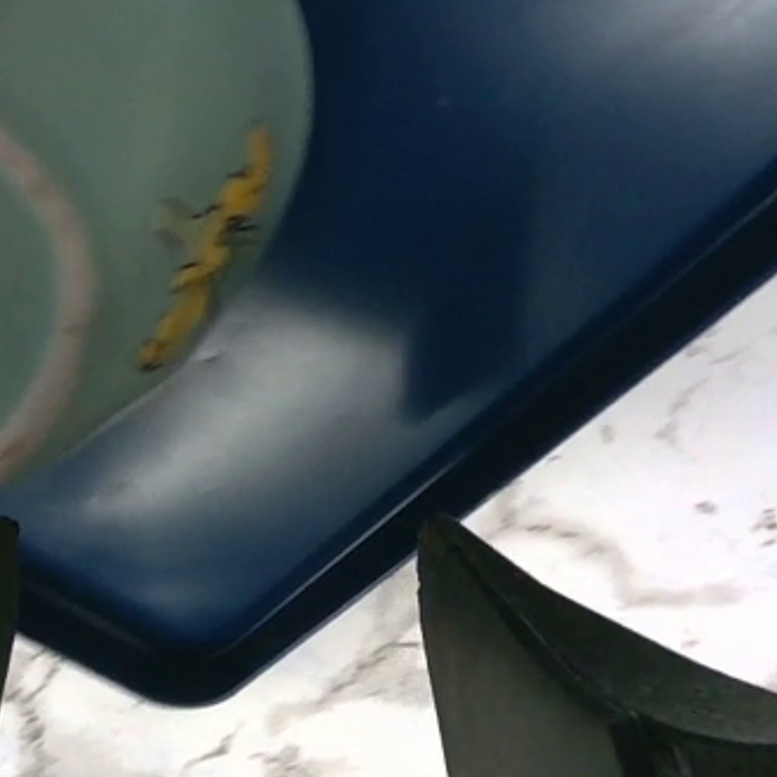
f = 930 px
If the navy tray located at <616, 76> were pushed a little toward the left edge of the frame, would it get farther from the centre?
A. yes
B. no
=> B
If you cut the picture in two and binned the half with the part of the navy tray located at <616, 76>, which half, left or right, did you bin?
A. left
B. right
=> B
